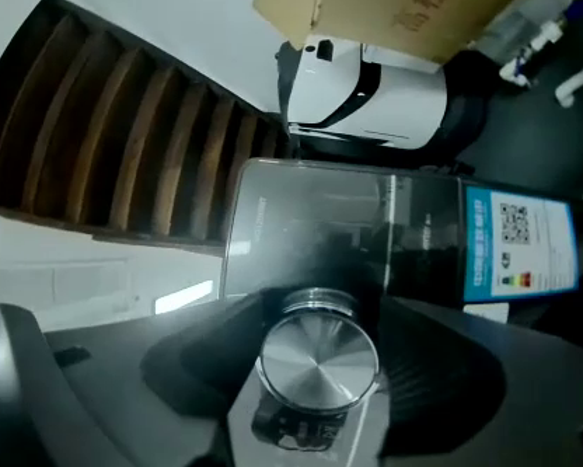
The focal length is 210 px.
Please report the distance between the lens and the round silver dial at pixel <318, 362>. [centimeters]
9.0

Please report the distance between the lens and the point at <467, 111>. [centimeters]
63.8

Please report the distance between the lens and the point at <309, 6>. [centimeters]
30.4

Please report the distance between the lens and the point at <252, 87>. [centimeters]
149.0

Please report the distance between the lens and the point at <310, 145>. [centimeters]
124.2

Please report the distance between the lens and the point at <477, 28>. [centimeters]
24.8

